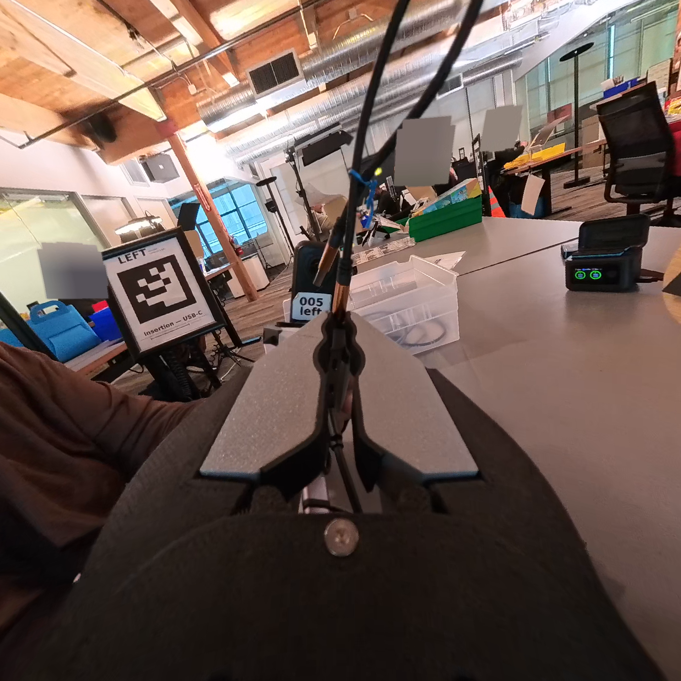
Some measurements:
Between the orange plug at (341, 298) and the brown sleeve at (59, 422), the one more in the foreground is the orange plug.
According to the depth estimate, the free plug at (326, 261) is 0.160 meters from the camera.
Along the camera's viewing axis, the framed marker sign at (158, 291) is 0.774 meters out.
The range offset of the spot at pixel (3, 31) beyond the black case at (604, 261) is 1.893 meters.
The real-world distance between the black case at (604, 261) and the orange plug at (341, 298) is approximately 0.455 meters.
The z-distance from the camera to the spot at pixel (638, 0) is 4.420 meters.
